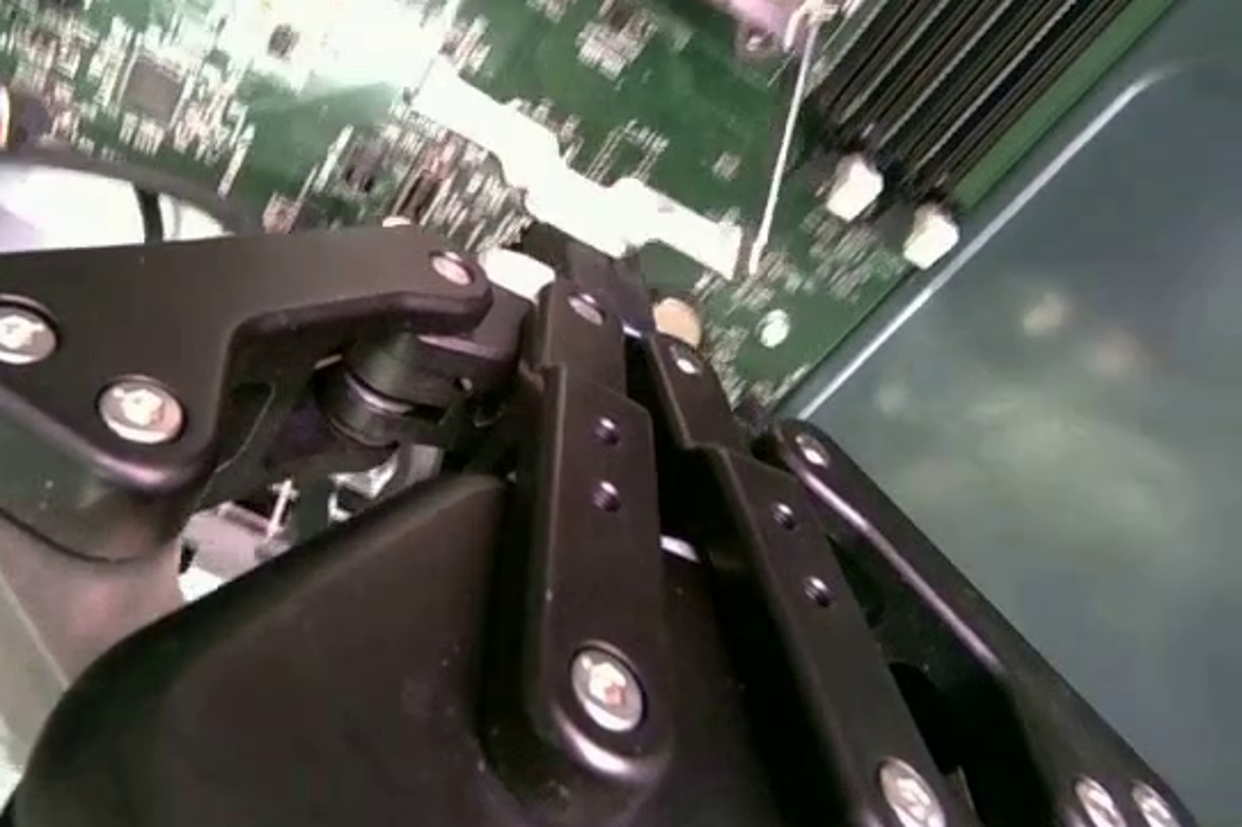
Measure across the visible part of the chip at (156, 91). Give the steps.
Real span ≈ 1.2 cm
Opposite edges: (127, 79), (180, 101)
Span in pixels = √((180 − 127)² + (101 − 79)²) = 57 px
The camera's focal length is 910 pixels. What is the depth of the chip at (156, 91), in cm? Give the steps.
Distance from the camera = focal length × real span ÷ span in pixels = 910 × 1.2 ÷ 57 = 19.2 cm
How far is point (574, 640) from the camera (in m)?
0.065
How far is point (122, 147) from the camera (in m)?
0.197
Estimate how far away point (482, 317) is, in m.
0.116
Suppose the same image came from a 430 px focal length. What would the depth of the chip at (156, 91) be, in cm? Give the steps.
Distance from the camera = focal length × real span ÷ span in pixels = 430 × 1.2 ÷ 57 = 9.1 cm
